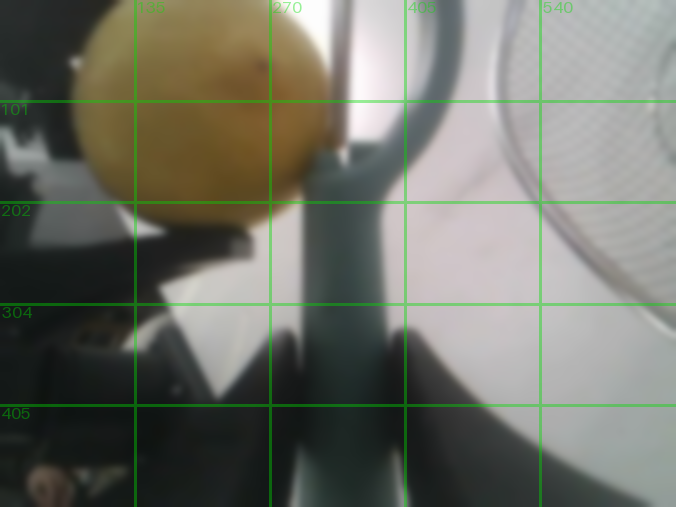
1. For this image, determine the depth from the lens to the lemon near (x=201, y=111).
Roughly 9.8 centimetres
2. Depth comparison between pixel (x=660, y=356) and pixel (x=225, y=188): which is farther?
Pixel (x=660, y=356)
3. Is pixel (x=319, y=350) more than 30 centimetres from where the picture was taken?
No
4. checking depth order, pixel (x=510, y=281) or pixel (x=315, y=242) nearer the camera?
Pixel (x=315, y=242)
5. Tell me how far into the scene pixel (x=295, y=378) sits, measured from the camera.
Roughly 10.8 centimetres
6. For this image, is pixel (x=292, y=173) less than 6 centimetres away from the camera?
No
